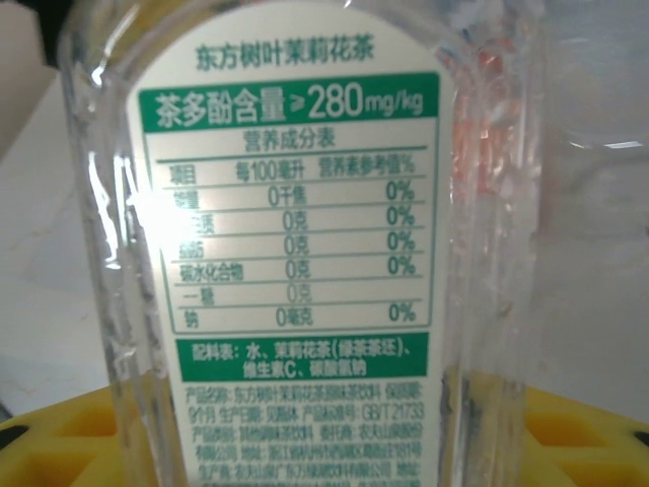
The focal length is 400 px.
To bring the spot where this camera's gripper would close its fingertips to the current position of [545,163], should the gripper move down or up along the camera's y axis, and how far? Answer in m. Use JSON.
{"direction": "up", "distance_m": 0.079}

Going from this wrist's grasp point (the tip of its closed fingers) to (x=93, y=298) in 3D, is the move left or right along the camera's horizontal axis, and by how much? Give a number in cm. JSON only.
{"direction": "left", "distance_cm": 19.7}

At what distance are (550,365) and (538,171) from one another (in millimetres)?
102

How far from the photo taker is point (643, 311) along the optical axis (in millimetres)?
180

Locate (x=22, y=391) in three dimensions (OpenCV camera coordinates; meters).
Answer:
(-0.259, 0.127, 0.341)

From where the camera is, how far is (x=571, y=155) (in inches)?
8.65

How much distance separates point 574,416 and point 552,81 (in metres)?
0.233

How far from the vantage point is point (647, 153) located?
204 mm

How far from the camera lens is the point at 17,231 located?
44.5cm

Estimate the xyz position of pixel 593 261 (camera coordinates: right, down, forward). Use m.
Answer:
(0.135, 0.009, 0.196)

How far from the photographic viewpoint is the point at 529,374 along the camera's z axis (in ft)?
0.620

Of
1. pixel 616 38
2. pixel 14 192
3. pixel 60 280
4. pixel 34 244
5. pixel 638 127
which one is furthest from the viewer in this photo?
pixel 14 192

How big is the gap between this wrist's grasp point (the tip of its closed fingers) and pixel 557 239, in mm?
170

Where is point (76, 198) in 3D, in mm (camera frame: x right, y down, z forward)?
(-259, -48, 417)

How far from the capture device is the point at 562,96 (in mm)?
234

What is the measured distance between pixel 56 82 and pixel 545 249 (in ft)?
2.092

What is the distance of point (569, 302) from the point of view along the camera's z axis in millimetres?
194

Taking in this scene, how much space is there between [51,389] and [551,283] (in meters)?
0.376

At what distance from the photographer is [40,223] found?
16.96 inches

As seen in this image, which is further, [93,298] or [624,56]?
[93,298]

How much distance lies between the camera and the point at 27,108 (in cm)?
58.6

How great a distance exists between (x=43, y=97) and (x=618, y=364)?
69.5cm

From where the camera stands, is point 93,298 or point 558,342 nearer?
point 558,342

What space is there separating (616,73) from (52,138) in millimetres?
574

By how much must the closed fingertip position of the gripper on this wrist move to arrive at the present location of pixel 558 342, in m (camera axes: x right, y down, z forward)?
(0.111, 0.014, 0.095)

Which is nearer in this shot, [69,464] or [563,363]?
[69,464]

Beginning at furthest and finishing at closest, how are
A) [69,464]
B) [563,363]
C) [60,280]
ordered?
[60,280] → [563,363] → [69,464]
